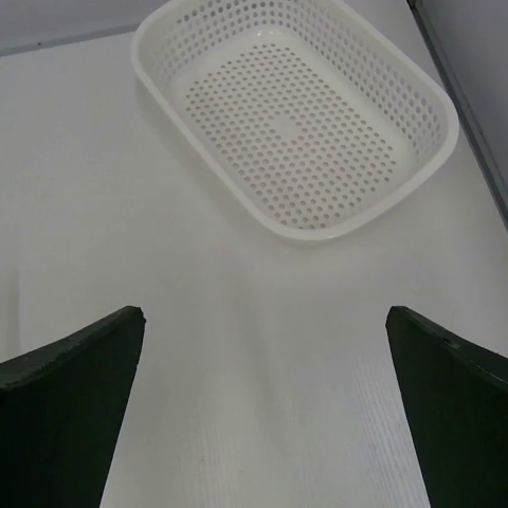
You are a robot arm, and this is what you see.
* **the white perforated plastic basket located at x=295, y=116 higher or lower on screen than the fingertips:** higher
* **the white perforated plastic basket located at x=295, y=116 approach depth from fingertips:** 387 millimetres
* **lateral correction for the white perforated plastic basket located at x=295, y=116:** right
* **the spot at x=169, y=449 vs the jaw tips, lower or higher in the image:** lower
